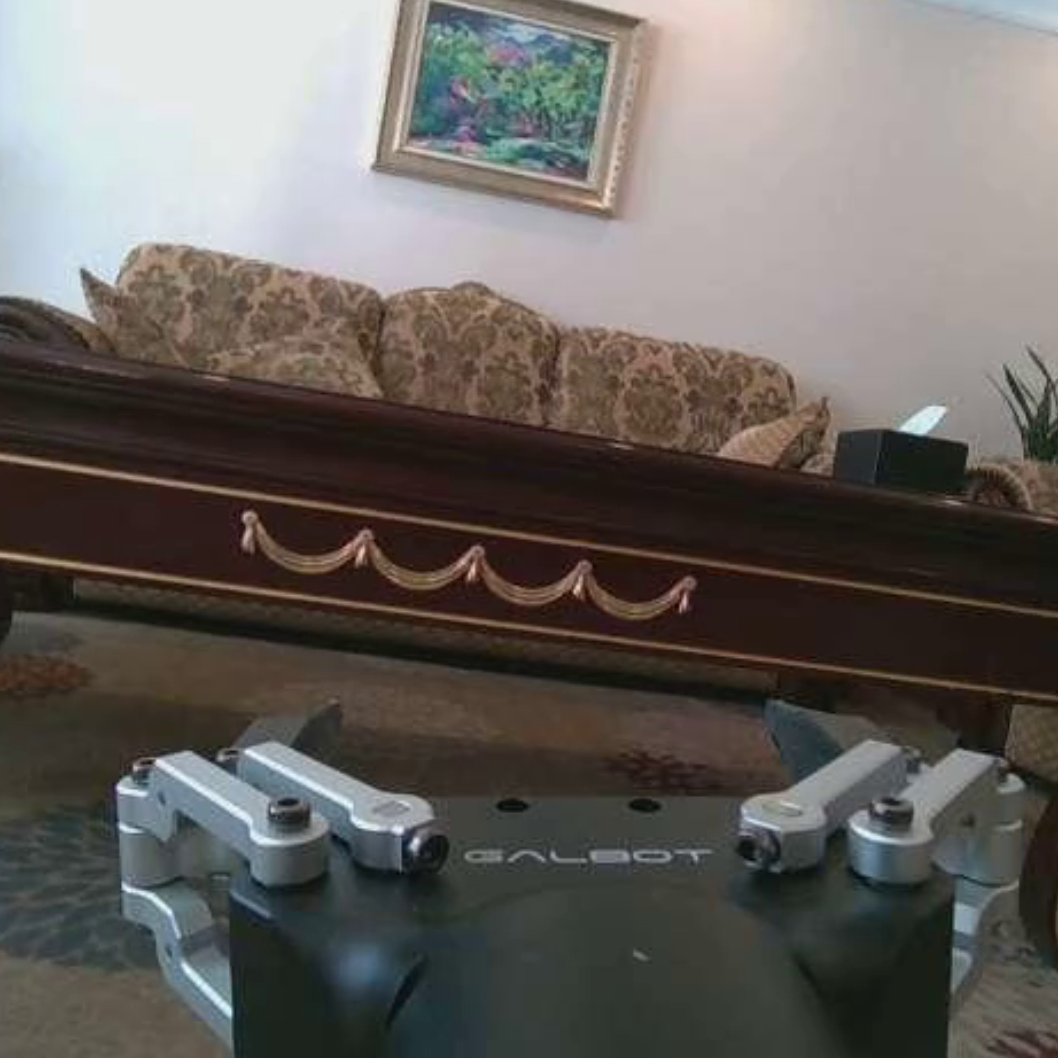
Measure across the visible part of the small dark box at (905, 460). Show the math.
Actual span ≈ 16.2 cm
Edge pixels: (836, 450), (965, 470)
Span in pixels = √((965 - 836)² + (470 - 450)²) = 131 px
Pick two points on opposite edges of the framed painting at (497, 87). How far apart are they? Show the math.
Actual span ≈ 78.3 cm
Edge pixels: (390, 66), (629, 114)
Span in pixels = √((629 - 390)² + (114 - 66)²) = 244 px
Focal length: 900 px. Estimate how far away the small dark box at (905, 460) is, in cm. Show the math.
Distance from the camera = focal length · actual span / span in pixels = 900 · 16.2 / 131 = 111.3 cm
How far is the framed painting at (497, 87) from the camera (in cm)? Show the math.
Distance from the camera = focal length · actual span / span in pixels = 900 · 78.3 / 244 = 288.8 cm
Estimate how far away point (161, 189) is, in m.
2.788
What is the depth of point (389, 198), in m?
2.879
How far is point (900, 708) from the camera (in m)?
2.318
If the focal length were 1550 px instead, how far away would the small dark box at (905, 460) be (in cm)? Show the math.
Distance from the camera = focal length · actual span / span in pixels = 1550 · 16.2 / 131 = 191.7 cm
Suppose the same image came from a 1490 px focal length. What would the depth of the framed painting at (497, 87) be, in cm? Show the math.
Distance from the camera = focal length · actual span / span in pixels = 1490 · 78.3 / 244 = 478.1 cm
